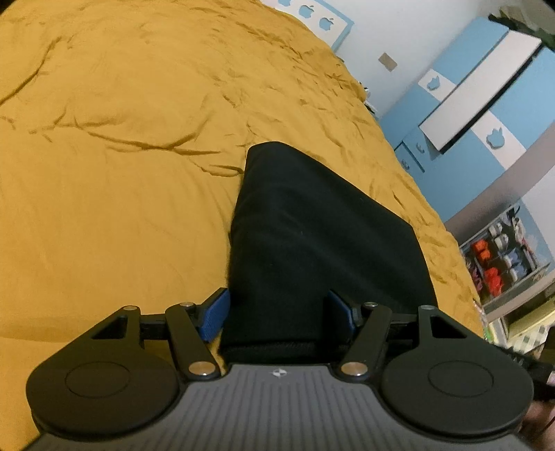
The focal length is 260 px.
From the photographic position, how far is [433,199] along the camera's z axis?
5.343 ft

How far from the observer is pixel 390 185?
55.4cm

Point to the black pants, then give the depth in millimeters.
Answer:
[312, 243], 191 millimeters

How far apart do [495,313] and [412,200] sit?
5.453 feet

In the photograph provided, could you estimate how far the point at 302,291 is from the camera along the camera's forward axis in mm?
156

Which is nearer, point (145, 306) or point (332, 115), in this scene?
point (145, 306)

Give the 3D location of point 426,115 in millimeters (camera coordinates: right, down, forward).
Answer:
(1214, -986, 1750)

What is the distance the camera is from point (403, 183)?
0.63m

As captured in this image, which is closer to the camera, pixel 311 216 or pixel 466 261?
pixel 311 216

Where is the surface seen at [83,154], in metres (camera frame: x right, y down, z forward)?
(-0.179, -0.074, 0.180)

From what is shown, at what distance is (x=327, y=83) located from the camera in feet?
3.30

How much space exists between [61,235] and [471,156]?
6.461 feet

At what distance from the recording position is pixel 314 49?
1146 mm

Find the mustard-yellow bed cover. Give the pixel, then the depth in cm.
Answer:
(121,173), 19.5 cm

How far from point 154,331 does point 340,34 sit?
215.3cm

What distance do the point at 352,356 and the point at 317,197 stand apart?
7.05 inches

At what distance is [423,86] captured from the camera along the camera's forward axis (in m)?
1.79

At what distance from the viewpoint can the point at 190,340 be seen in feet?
0.25

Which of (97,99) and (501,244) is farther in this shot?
(501,244)
